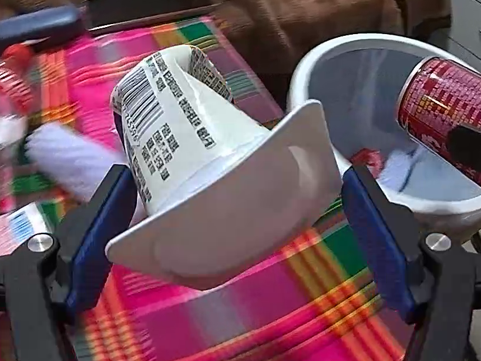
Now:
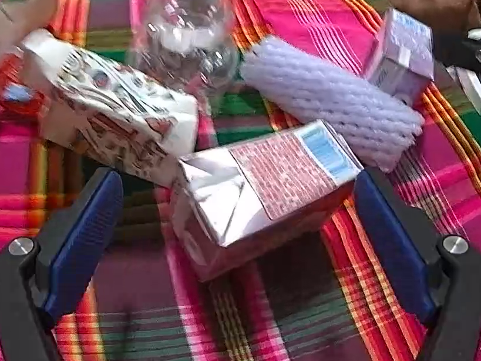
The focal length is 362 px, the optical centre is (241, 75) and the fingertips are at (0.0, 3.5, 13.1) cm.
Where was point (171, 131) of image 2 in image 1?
out of view
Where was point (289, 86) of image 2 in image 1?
[54, 166]
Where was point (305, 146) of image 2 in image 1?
[11, 225]
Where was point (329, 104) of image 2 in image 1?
[79, 178]
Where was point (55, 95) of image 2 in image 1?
out of view
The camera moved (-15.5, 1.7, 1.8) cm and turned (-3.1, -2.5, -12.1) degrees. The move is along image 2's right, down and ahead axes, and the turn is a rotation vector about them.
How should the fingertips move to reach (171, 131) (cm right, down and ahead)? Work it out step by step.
Same point in image 1: out of view, so can't triangulate
Depth ≈ 13.9 cm
Right of the camera = (x − centre x) × depth / focal length = (171 − 241) × 13.9 / 362 = -2.7 cm
Down from the camera = (y − centre y) × depth / focal length = (131 − 75) × 13.9 / 362 = 2.2 cm
Offset = (right, down, depth) − fingertips = (-2.7, 2.2, 13.9) − (0.0, 3.5, 13.1) = (-2.7, -1.3, 0.8) cm
Between the fingers? maybe
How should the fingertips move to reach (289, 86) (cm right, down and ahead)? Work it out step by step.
Same point in image 1: (54, 166)
Lens distortion: too large to triangulate
Depth ≈ 21.0 cm
Right of the camera = (x − centre x) × depth / focal length = (289 − 241) × 21.0 / 362 = 2.8 cm
Down from the camera = (y − centre y) × depth / focal length = (86 − 75) × 21.0 / 362 = 0.6 cm
Offset = (right, down, depth) − fingertips = (2.8, 0.6, 21.0) − (0.0, 3.5, 13.1) = (2.8, -2.9, 7.9) cm
Between the fingers? no
